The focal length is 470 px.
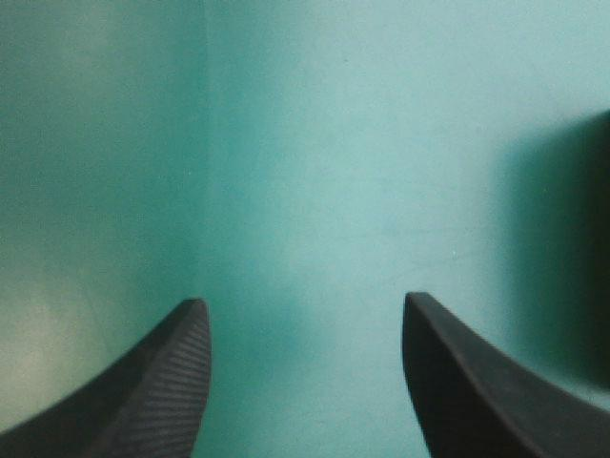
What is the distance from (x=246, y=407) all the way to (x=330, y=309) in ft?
0.211

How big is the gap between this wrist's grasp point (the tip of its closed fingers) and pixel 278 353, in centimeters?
13.3

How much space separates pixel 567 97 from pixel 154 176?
0.251 meters

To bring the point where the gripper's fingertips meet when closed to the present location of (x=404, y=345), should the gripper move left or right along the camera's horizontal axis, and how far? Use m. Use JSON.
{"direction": "right", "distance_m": 0.024}

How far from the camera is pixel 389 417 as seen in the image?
0.803 feet

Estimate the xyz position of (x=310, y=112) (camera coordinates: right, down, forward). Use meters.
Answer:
(0.005, -0.054, 0.270)

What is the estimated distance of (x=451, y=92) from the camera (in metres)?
0.285

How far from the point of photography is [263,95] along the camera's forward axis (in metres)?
0.268

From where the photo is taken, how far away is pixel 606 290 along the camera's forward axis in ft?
0.903

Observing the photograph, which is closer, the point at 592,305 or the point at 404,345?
the point at 404,345

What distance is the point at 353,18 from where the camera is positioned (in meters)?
0.284

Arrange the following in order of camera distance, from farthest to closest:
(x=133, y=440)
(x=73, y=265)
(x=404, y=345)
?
(x=73, y=265) → (x=404, y=345) → (x=133, y=440)

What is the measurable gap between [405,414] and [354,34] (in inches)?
8.45

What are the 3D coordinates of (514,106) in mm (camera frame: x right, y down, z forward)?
(129, -60, 288)

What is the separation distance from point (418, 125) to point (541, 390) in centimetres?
22.0

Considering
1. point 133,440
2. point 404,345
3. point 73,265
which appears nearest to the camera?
point 133,440

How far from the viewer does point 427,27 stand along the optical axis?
0.290 metres

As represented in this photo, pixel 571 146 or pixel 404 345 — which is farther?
pixel 571 146

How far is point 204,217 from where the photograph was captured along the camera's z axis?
251 mm

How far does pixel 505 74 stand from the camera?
29.2 centimetres

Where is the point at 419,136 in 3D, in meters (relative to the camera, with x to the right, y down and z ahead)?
(0.069, -0.040, 0.276)

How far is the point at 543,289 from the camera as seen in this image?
270 millimetres

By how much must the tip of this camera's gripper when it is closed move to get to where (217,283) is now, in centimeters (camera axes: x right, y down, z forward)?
(-4.5, 0.9, 12.6)

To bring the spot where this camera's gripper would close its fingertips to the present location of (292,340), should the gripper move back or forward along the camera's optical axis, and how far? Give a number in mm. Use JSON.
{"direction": "forward", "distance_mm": 126}

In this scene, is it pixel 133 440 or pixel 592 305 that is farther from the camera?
pixel 592 305

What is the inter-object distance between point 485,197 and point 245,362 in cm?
16.3

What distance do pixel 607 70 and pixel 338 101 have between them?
0.580 ft
